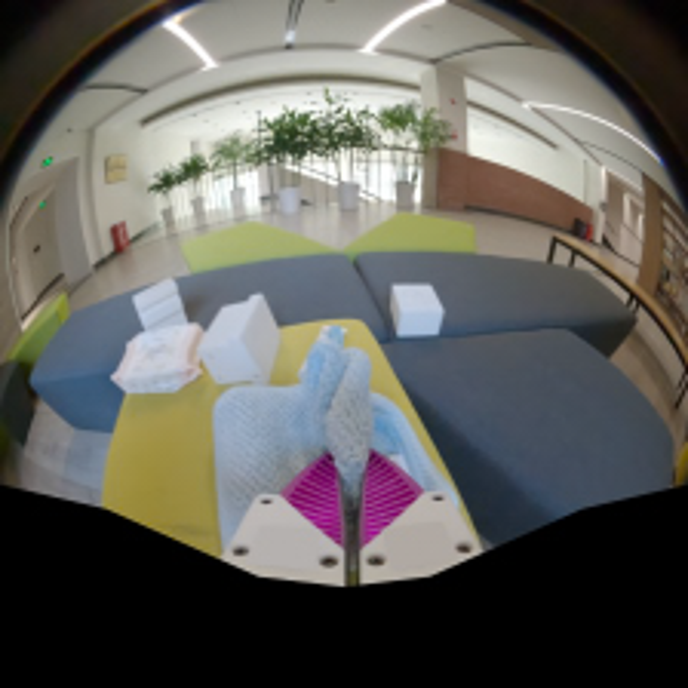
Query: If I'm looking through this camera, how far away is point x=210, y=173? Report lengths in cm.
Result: Approximately 449.1 centimetres
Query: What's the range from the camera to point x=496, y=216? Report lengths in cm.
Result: Approximately 405.4 centimetres
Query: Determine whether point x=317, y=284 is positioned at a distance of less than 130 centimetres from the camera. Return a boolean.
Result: True
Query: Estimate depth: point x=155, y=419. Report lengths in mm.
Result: Approximately 281 millimetres
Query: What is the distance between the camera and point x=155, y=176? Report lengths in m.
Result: Approximately 4.074 metres
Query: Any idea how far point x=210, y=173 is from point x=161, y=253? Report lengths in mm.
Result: Approximately 3103 millimetres
